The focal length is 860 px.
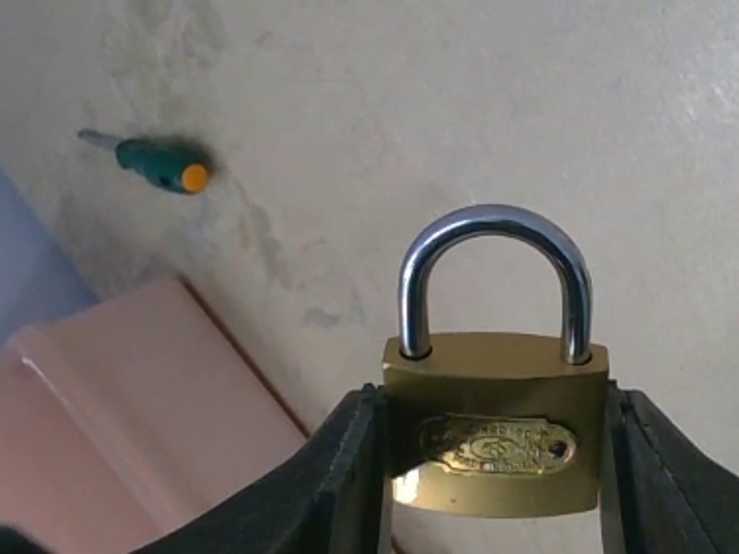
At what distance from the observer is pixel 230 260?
587 millimetres

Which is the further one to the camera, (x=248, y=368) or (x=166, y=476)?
(x=248, y=368)

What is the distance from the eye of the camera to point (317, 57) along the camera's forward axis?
427 millimetres

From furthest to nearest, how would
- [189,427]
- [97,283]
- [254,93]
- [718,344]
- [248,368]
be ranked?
[97,283] > [248,368] > [189,427] > [254,93] > [718,344]

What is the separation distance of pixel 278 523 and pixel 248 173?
0.444 meters

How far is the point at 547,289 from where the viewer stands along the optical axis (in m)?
0.391

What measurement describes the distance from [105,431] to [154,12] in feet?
0.834

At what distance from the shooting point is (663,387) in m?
0.369

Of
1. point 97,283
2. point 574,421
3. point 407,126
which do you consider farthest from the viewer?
point 97,283

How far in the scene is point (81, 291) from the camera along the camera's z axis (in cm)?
81.7

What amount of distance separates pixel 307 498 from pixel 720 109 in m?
0.245

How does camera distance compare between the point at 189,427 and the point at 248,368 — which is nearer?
the point at 189,427

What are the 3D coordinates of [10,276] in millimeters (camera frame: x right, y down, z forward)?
(-306, -2, 803)

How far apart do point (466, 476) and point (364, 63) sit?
0.961 feet

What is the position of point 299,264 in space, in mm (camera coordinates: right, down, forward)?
(-40, -8, 533)

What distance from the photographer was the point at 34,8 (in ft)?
2.007

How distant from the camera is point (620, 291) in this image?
14.19 inches

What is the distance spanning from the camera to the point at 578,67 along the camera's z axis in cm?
32.1

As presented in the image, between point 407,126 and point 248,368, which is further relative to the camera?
point 248,368

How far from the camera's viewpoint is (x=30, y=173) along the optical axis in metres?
0.758

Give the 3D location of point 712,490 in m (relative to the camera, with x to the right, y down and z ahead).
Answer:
(0.038, 0.024, 0.091)

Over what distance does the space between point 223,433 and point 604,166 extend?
356 millimetres

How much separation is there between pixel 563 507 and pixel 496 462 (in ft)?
0.049
